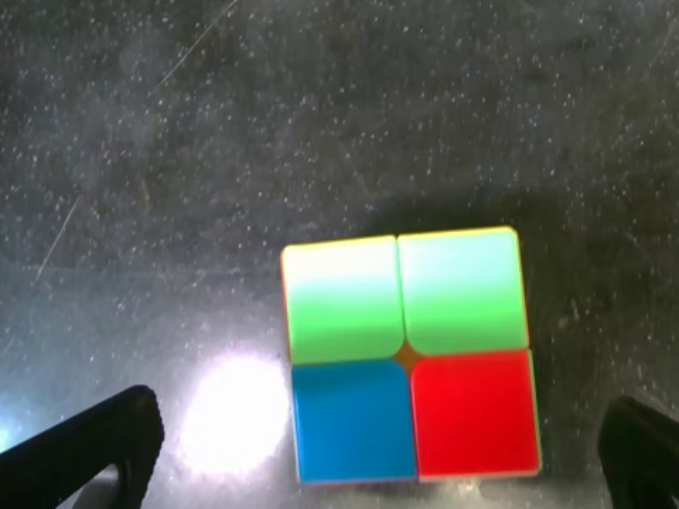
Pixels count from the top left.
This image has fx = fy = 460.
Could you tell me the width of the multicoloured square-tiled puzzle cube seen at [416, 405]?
49mm
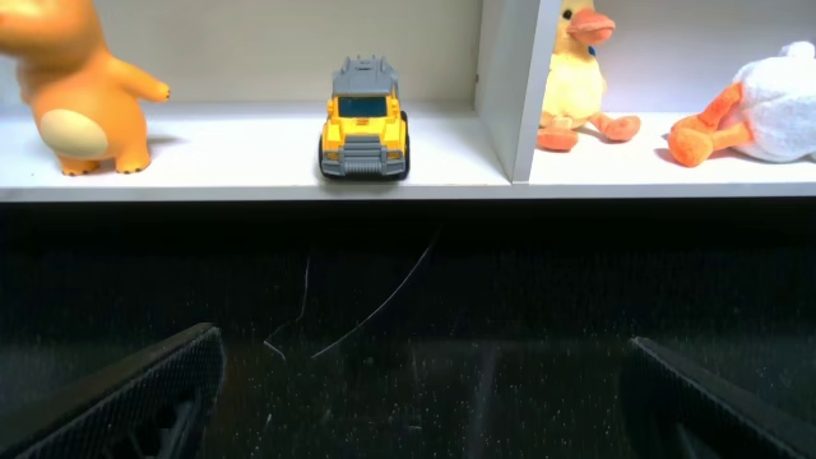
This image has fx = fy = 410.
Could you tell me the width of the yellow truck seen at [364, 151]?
54mm
